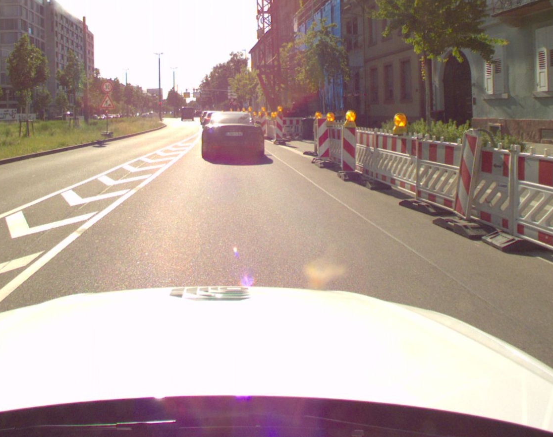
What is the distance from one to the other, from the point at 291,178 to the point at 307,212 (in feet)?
10.7

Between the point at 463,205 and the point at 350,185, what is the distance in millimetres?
3253

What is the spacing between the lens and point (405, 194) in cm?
900

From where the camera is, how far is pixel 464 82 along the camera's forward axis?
2077 centimetres

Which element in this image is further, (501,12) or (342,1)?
(342,1)

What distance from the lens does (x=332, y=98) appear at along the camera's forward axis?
3278 centimetres

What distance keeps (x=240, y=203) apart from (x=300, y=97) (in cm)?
2520

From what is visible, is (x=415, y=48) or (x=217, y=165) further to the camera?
(x=415, y=48)

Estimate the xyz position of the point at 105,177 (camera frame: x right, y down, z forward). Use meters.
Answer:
(-3.90, -0.85, 10.53)

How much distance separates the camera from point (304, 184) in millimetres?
9981

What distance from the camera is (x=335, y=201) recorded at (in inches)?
325

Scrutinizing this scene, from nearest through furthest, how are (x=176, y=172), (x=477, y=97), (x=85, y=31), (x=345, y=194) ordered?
1. (x=345, y=194)
2. (x=176, y=172)
3. (x=477, y=97)
4. (x=85, y=31)

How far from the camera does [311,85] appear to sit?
2778 cm

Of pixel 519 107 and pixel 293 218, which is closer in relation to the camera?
pixel 293 218

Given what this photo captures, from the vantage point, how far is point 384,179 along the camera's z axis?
9310 millimetres

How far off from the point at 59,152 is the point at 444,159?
1349cm

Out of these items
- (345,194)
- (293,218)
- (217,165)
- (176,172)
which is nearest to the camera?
(293,218)

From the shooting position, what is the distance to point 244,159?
14419 mm

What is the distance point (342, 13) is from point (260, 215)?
28.0m

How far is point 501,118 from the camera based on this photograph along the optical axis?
18.4 m

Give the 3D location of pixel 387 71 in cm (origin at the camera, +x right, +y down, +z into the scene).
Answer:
(632, -837, 2796)

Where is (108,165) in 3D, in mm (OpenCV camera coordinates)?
(-4597, -1335, 12566)

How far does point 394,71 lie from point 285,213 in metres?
22.4
